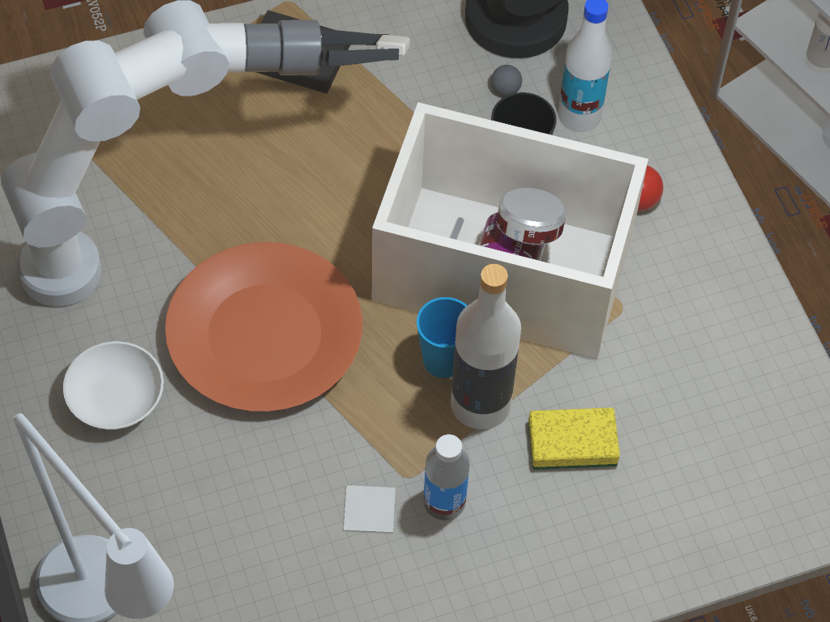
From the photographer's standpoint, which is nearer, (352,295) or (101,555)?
(101,555)

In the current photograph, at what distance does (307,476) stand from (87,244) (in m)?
0.43

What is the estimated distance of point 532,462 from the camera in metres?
2.46

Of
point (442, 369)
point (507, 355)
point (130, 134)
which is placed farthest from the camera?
point (130, 134)

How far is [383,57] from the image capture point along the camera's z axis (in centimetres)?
246.3

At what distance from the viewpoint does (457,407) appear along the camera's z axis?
247.2 centimetres

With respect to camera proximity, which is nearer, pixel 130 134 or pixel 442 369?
pixel 442 369

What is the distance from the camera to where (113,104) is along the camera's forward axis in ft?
7.49

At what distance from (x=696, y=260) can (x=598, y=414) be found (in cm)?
28.6

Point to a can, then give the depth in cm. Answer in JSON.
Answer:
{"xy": [531, 216], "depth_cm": 248.7}

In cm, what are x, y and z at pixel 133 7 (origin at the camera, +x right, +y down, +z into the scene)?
(-56.1, -60.5, 398.3)

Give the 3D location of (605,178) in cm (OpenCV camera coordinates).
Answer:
(24.1, -16.8, 253.6)

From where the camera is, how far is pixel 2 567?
216.9 cm

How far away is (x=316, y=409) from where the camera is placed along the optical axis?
2498 millimetres

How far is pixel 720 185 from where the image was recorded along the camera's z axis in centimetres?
268.8

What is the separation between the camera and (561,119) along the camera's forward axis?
2.73m

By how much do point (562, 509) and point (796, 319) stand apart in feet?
1.37

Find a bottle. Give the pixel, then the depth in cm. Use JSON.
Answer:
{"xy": [485, 355], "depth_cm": 233.0}

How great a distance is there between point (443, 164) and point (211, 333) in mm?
375
